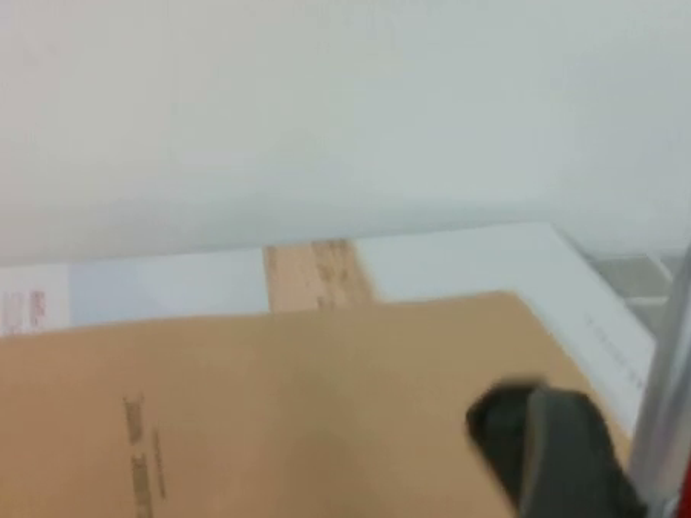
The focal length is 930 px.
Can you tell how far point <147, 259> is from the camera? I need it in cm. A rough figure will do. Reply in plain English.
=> It's roughly 44 cm from the lens.
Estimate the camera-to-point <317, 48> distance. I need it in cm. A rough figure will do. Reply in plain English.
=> 39 cm, roughly.
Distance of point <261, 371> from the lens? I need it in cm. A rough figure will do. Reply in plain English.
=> About 36 cm from the camera.
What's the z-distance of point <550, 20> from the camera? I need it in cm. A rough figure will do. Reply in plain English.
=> The camera is 40 cm from point <550, 20>.
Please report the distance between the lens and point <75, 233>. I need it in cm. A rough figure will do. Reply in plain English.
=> The camera is 42 cm from point <75, 233>.
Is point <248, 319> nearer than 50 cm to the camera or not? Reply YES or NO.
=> YES.
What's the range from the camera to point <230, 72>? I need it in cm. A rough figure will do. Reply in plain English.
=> I'd estimate 39 cm.
